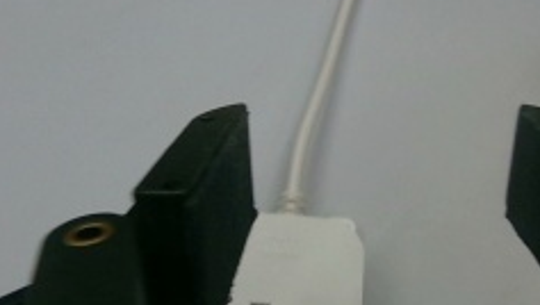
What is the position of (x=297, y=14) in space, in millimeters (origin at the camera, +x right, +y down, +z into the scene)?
(19, -91, 330)

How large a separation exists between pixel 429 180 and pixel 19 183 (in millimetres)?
209

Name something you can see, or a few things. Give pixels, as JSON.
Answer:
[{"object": "cable", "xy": [333, 62]}]

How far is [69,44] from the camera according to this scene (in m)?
0.33

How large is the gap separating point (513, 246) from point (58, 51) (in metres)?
0.29

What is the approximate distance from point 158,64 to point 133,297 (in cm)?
26.2

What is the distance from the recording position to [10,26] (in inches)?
13.50

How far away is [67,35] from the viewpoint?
1.097 ft

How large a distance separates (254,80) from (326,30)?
6.2 cm

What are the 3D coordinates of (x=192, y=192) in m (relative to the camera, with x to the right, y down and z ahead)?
(-0.011, 0.006, 0.077)

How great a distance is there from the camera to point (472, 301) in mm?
211

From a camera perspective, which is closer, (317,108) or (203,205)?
(203,205)

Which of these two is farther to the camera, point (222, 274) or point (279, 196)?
point (279, 196)

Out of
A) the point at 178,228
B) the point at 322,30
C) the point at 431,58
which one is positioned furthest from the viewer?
the point at 322,30

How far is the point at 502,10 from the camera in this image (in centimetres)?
32.0

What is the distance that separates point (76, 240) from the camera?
0.08 m

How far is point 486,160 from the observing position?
25.3cm

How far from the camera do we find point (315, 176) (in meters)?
0.26
